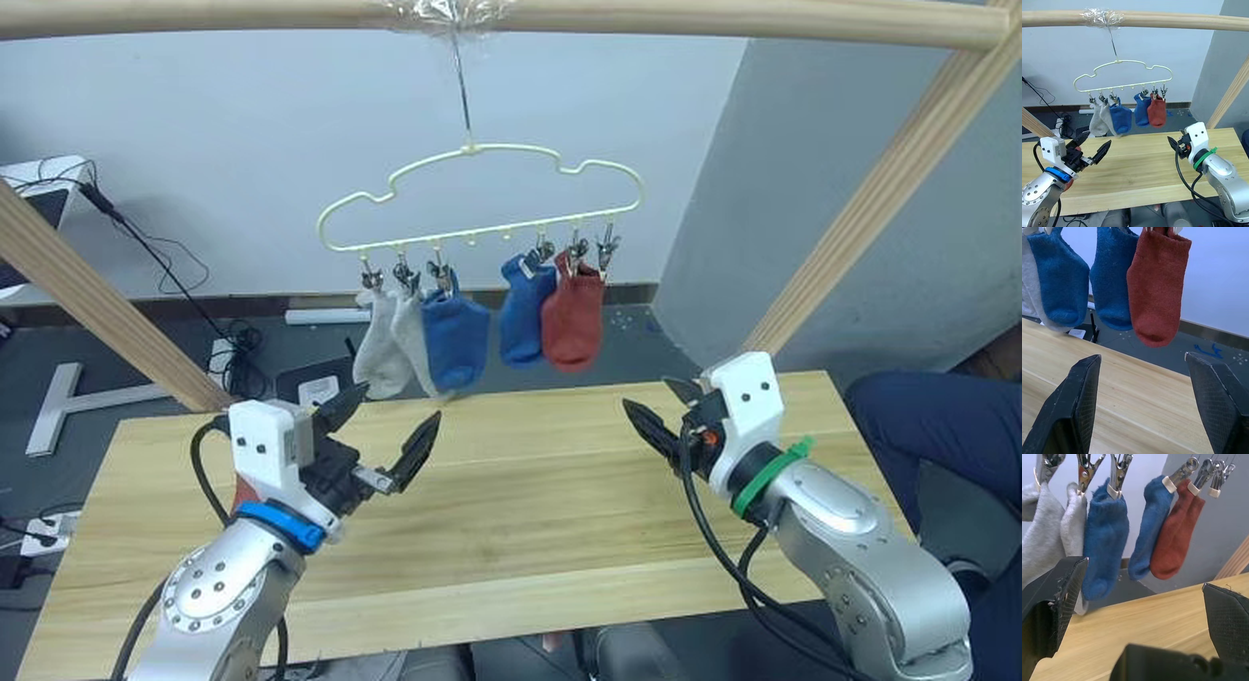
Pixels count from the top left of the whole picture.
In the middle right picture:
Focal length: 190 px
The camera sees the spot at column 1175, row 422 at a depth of 263 millimetres.
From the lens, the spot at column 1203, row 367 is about 85 millimetres away.
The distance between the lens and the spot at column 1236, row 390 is 66 millimetres.
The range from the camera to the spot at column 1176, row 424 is 261 millimetres.
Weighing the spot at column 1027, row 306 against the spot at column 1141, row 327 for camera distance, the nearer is the spot at column 1141, row 327.
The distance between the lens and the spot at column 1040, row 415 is 60 millimetres.
